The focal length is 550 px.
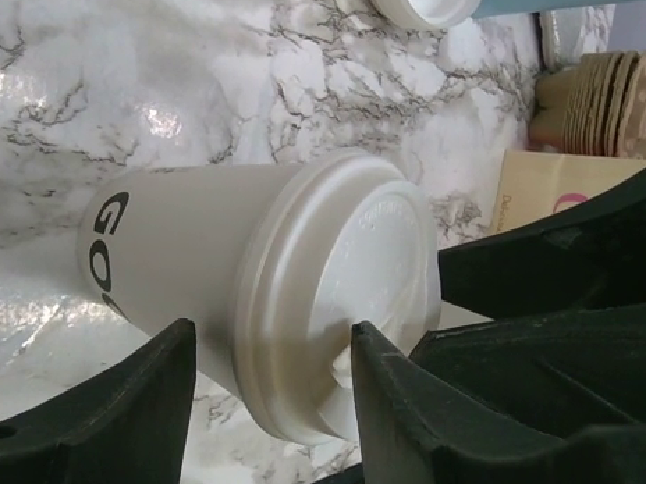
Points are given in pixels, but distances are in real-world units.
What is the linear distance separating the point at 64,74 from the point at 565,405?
0.204 m

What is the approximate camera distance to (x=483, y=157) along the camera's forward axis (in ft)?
1.633

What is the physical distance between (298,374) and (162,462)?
0.042 meters

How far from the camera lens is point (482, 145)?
490mm

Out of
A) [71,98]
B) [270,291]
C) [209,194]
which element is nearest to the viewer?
[270,291]

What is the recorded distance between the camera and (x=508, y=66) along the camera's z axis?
506mm

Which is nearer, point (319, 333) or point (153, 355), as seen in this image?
point (153, 355)

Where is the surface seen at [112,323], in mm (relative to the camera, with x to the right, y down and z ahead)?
(-92, 35, 231)

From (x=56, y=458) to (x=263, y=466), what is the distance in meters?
0.290

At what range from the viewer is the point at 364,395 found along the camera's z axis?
0.119 metres

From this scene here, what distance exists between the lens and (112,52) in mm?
212

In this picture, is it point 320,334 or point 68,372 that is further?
point 68,372

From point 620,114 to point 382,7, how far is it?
0.290 metres

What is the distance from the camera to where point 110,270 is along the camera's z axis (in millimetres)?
193

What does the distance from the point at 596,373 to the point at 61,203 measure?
192mm

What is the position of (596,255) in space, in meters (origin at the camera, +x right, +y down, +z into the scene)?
(0.100, 0.005, 0.204)

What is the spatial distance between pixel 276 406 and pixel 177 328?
3.3cm

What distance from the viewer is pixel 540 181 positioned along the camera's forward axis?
50.9cm

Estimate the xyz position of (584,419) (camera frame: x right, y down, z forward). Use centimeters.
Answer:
(7.7, 5.2, 16.1)

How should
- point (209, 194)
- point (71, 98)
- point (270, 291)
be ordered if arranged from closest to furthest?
1. point (270, 291)
2. point (209, 194)
3. point (71, 98)

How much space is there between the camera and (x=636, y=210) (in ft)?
0.635

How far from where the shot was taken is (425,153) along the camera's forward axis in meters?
0.414

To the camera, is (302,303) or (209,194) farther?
(209,194)
